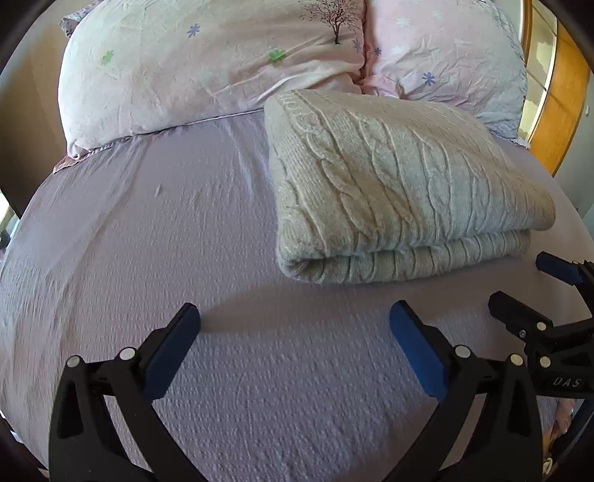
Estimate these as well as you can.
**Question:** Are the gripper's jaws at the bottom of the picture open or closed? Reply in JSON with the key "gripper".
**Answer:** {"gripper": "open"}

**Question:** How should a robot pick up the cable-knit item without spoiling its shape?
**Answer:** Grip it gently through all its layers and lift it slowly so it doesn't unravel or snag.

**Question:** What's the front-to-back distance from the bed sheet seen at column 148, row 241 to point column 260, row 79, relative to the camera?
**Answer:** 8.6cm

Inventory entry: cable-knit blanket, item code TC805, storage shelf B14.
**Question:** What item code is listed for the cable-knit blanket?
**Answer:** The item code listed for the blanket is TC805.

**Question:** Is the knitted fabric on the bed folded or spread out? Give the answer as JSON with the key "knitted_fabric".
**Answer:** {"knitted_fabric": "folded"}

